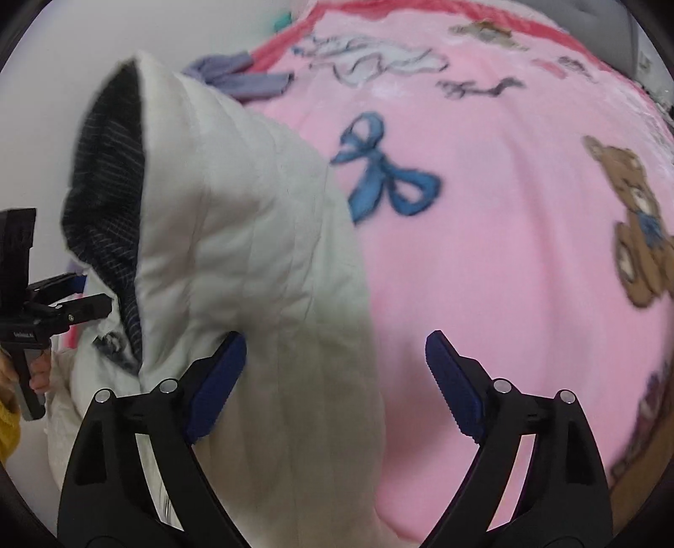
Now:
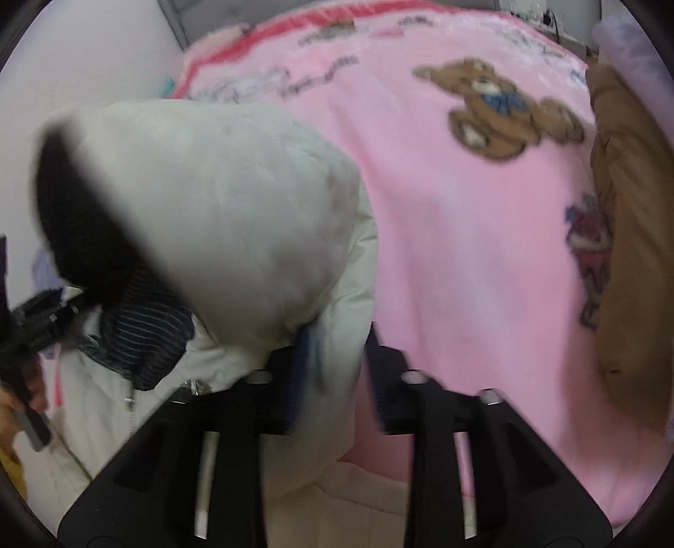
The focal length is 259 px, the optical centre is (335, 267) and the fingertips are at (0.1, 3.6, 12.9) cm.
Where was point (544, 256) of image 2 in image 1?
[621, 411]
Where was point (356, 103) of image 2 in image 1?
[537, 155]
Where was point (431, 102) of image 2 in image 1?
[602, 198]
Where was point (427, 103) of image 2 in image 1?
[598, 196]
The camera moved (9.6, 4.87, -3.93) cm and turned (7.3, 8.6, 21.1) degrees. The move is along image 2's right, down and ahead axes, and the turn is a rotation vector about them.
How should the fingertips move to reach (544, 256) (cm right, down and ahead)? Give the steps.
In image 1: (621, 411)
Lens distortion: too large to triangulate
Depth by eye ≈ 13.6 cm
Right of the camera ≈ 14.6 cm
Down from the camera ≈ -0.8 cm
From the fingertips = (right, down, depth) - fingertips = (14.6, -0.8, 13.6) - (0.1, 3.6, 12.9) = (14.5, -4.4, 0.7) cm
Would closing now pinch that exact spot? no
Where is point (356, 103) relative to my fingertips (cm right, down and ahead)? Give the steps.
In image 1: (537, 155)
Lens distortion: too large to triangulate
Depth by eye ≈ 26.1 cm
Right of the camera ≈ 2.5 cm
Down from the camera ≈ -19.4 cm
From the fingertips = (right, down, depth) - fingertips = (2.5, -19.4, 26.1) - (0.1, 3.6, 12.9) = (2.4, -23.0, 13.2) cm
Would closing now pinch that exact spot? no
